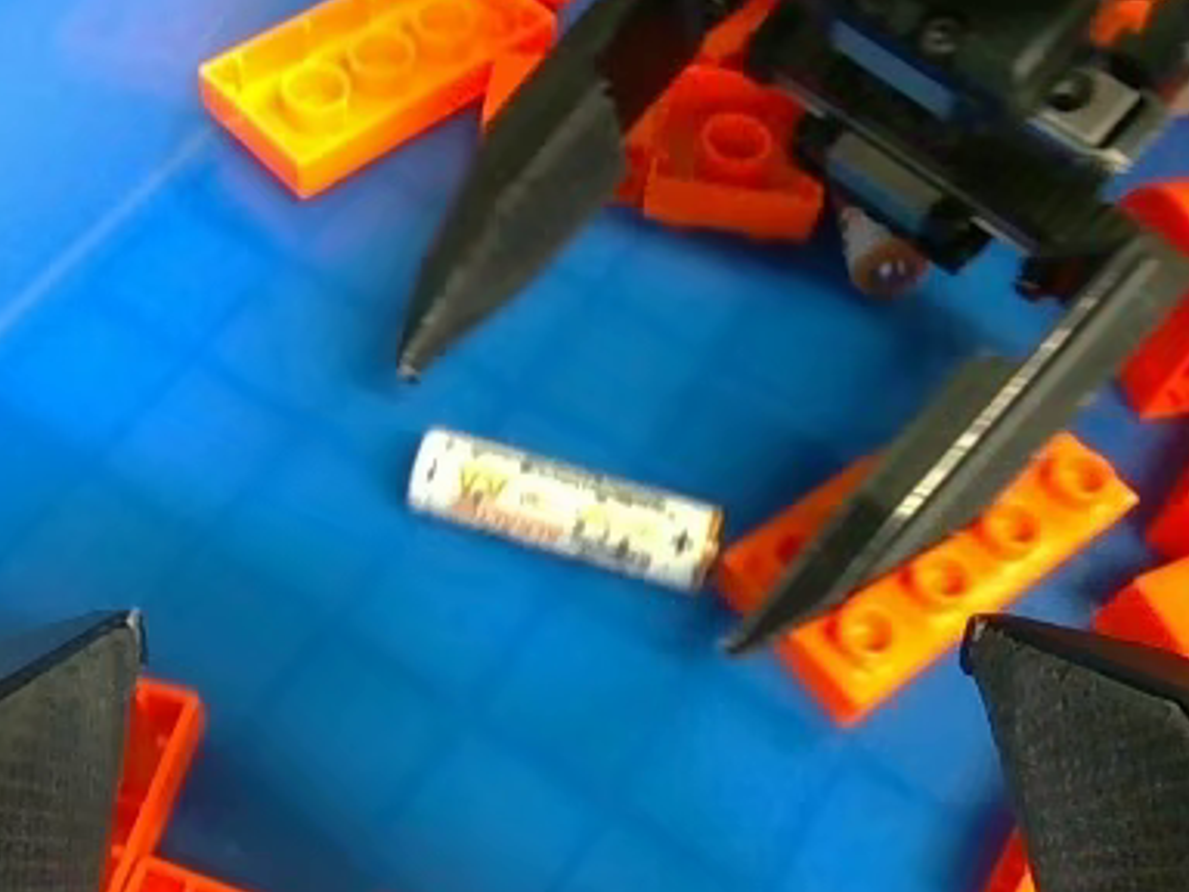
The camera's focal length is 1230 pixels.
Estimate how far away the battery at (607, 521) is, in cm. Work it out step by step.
Physical size ≈ 4.8 cm
Edges: (416, 465), (716, 554)
Apparent size = sqrt((716 - 416)^2 + (554 - 465)^2) = 313 px
Distance = focal length * physical size / apparent size = 1230 * 4.8 / 313 = 18.9 cm
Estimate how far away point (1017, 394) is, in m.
0.158
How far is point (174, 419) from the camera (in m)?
0.205
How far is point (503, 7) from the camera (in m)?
0.236
